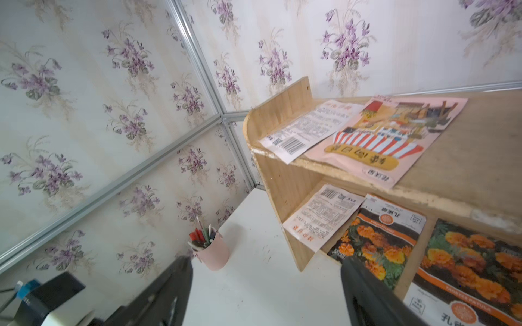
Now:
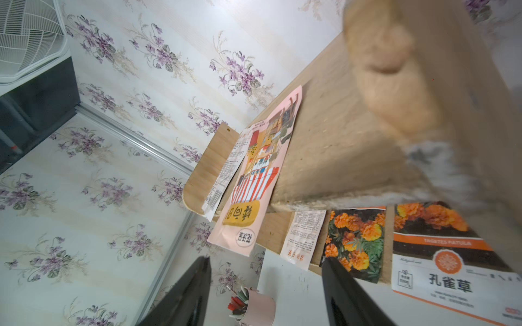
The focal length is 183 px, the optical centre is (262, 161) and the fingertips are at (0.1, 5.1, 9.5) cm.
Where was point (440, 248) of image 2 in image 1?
[459, 300]
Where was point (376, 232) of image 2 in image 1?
[400, 258]
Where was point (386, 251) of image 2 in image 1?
[404, 277]
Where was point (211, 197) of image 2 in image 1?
[281, 140]
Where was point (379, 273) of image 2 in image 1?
[392, 289]
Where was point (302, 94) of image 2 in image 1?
[463, 107]
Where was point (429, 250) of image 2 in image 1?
[447, 296]
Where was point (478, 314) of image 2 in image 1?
out of view
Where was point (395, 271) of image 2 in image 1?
[409, 296]
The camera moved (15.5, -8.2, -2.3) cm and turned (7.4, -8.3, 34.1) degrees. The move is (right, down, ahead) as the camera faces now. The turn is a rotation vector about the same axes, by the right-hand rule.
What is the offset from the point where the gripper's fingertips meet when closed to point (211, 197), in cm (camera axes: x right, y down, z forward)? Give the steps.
In image 1: (281, 140)
Lens distortion: small
With the camera's turn undone = (281, 140) rotated by (-7.4, 8.3, -34.1) degrees = (298, 147)
Shift in x = 298 − 211 = 87 px
Pixels from centre = 298 − 262 = 36 px
Depth = (focal length × move right − pixels from centre × move ahead) ÷ shift = (183 × 15.5 − 36 × (-2.3)) ÷ 87 = (2836.5 − (-82.8)) ÷ 87 = 2919.3 ÷ 87 = 33.6 cm
Right of the camera ≈ -9.5 cm
Down from the camera ≈ 6.2 cm
From the fingertips = (right, down, depth) − fingertips = (-9.5, 6.2, 33.6) − (0.1, 5.1, 9.5) = (-9.6, 1.1, 24.1) cm
Is that point where the fingertips would close? no
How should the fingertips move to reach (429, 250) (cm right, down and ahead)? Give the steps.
In image 1: (447, 296)
Lens distortion: small
With the camera's turn undone = (447, 296) rotated by (-7.4, 8.3, -34.1) degrees = (599, 188)
Shift in x = 599 − 429 = 170 px
Pixels from centre = 599 − 262 = 337 px
Depth = (focal length × move right − pixels from centre × move ahead) ÷ shift = (183 × 15.5 − 337 × (-2.3)) ÷ 170 = (2836.5 − (-775.1)) ÷ 170 = 3611.6 ÷ 170 = 21.2 cm
Right of the camera ≈ 19.3 cm
Down from the camera ≈ 9.7 cm
From the fingertips = (right, down, depth) − fingertips = (19.3, 9.7, 21.2) − (0.1, 5.1, 9.5) = (19.2, 4.6, 11.7) cm
Is that point where the fingertips would close? no
